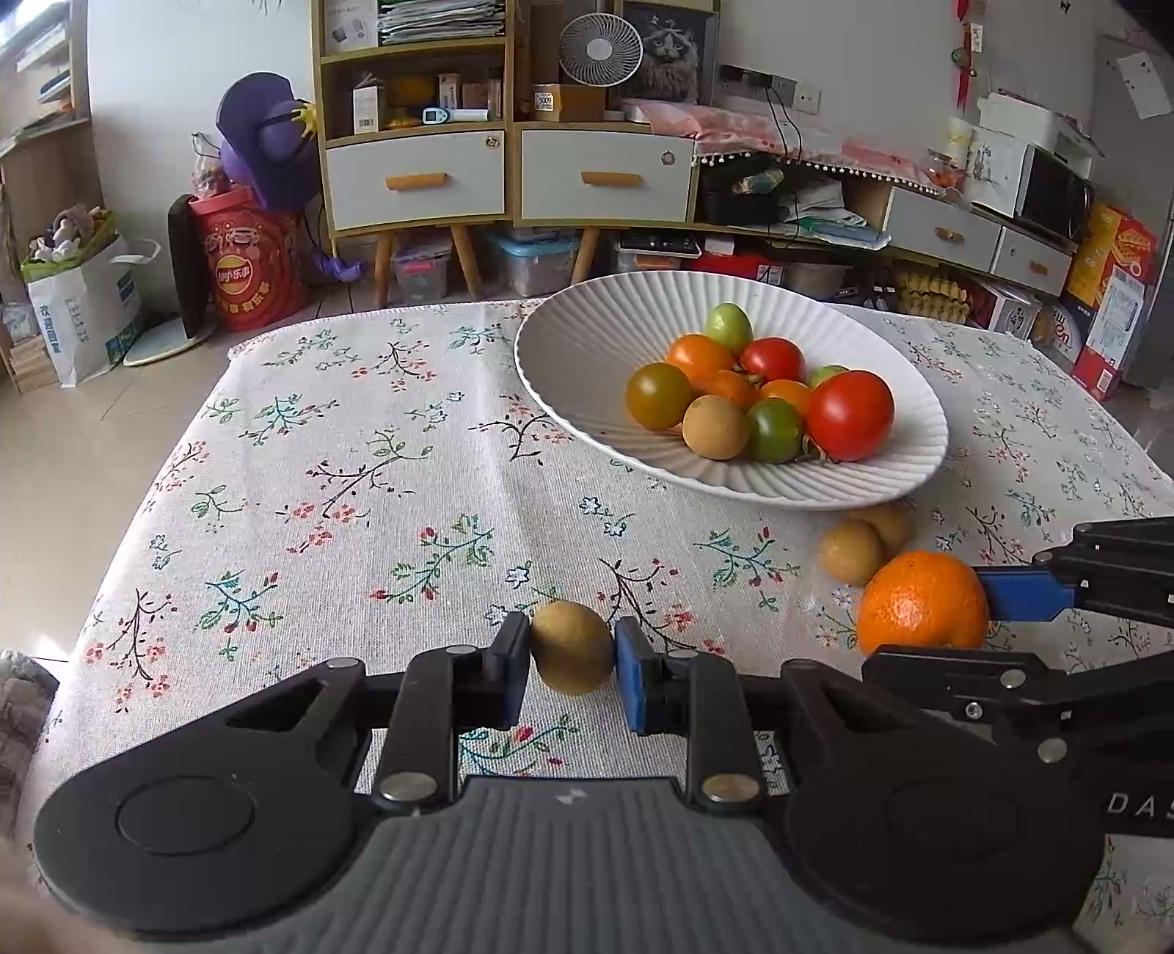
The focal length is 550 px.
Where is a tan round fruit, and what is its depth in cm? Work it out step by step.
Position in the image: (572, 647)
Endpoints: (559, 601), (585, 693)
Apparent size = √((585 - 559)² + (693 - 601)²) = 96 px
Actual size ≈ 2.6 cm
Depth = focal length × actual size / apparent size = 550 × 2.6 / 96 = 14.9 cm
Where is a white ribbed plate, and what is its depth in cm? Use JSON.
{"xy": [580, 346], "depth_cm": 26.6}
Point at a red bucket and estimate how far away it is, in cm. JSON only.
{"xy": [258, 289], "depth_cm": 102.6}
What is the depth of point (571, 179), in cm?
97.0
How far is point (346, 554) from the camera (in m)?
0.201
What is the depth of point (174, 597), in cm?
17.7
